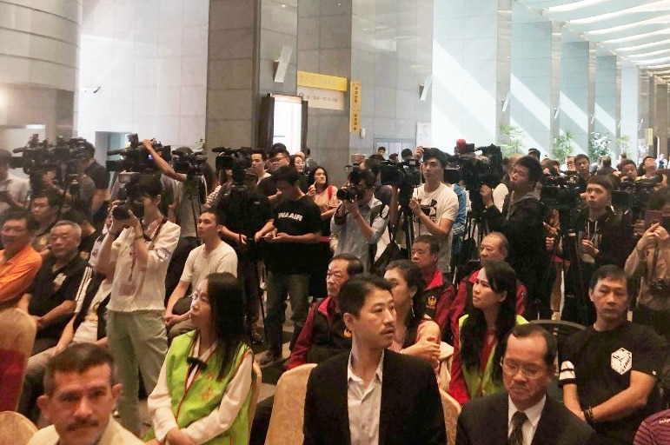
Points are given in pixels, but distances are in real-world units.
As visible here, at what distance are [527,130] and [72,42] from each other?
53.1ft

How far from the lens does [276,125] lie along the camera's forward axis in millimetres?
9766

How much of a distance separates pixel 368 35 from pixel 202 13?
9.79 feet

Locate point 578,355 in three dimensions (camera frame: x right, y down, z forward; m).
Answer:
(1.09, 0.59, 3.38)

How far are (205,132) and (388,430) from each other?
323 inches

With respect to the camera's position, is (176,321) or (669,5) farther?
(669,5)

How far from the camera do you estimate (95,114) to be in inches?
434

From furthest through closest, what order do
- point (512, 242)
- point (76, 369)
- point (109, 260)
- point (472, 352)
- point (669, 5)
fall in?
point (669, 5) > point (512, 242) > point (109, 260) > point (472, 352) > point (76, 369)

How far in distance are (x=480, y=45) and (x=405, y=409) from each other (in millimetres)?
16356

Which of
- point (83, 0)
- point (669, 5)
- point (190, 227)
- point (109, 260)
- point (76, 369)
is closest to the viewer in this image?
point (76, 369)

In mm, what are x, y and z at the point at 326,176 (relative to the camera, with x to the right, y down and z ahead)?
(-84, -440, 7277)

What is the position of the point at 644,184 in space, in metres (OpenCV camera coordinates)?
(2.45, -0.30, 5.97)

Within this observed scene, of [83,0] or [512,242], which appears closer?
[512,242]

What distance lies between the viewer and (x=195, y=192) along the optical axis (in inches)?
236

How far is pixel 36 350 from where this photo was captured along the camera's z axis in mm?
4488

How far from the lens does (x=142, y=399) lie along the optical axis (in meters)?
5.01

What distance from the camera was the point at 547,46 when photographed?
21797 mm

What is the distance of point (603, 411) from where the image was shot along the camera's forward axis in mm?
3193

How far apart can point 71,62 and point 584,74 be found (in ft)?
71.1

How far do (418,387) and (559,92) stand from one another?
20.9 metres

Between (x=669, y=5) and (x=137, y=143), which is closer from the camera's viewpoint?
(x=137, y=143)

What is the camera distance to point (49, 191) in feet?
18.4

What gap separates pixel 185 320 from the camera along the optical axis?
4.79 meters
